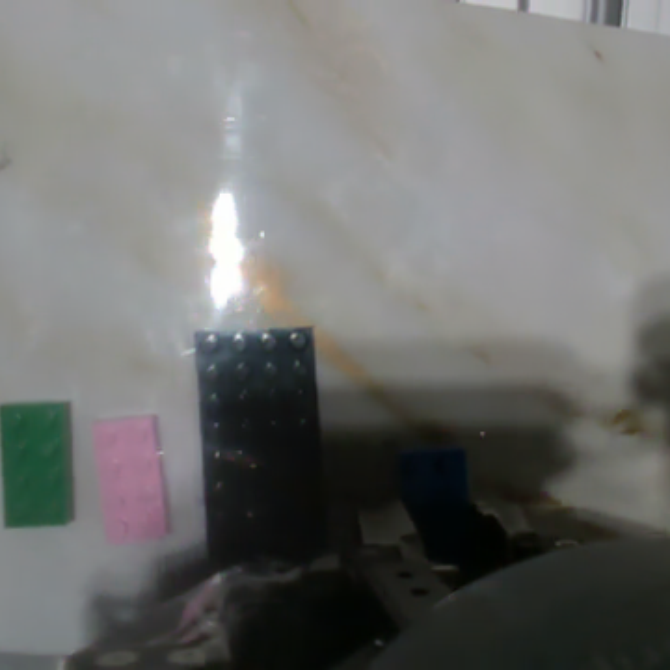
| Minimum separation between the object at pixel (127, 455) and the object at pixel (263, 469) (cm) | 1.0 centimetres |
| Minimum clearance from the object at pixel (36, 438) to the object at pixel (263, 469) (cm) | 3.3 centimetres |
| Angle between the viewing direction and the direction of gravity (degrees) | 6° |
